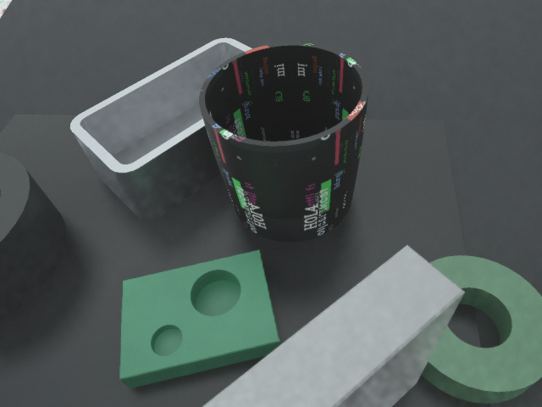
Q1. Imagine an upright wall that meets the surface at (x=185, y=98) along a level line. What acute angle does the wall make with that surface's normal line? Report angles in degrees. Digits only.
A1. 90

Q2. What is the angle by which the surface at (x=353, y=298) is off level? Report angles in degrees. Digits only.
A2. 0

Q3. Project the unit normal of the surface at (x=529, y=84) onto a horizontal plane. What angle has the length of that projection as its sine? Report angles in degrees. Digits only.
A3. 0

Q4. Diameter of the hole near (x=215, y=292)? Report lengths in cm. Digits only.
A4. 2.9

